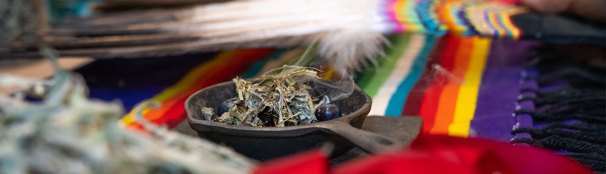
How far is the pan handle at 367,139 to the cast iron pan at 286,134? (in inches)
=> The direct distance between the pan handle at 367,139 and the cast iron pan at 286,134 works out to 2.5 inches.
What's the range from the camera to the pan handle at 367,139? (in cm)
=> In camera coordinates, the pan handle at 367,139 has a depth of 33.4 centimetres.
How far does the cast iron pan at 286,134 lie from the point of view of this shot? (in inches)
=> The range from the camera to the cast iron pan at 286,134 is 14.8 inches.
